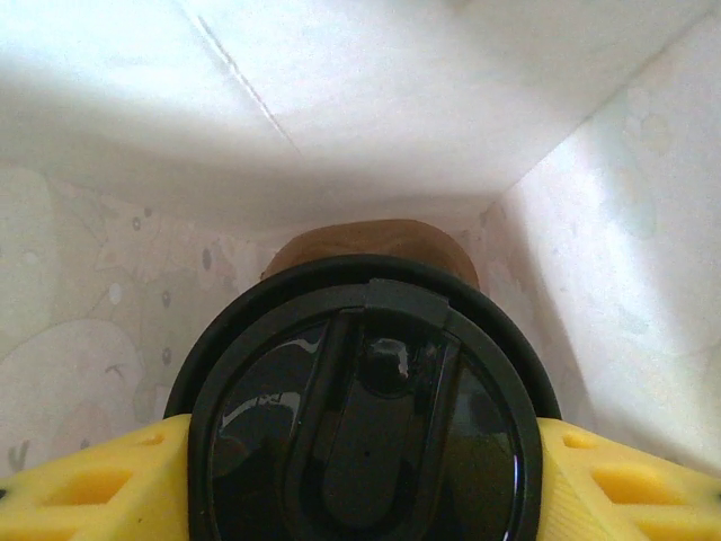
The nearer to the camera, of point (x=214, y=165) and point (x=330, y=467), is point (x=330, y=467).
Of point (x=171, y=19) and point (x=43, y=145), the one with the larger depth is point (x=43, y=145).
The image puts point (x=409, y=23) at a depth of 0.065 metres.
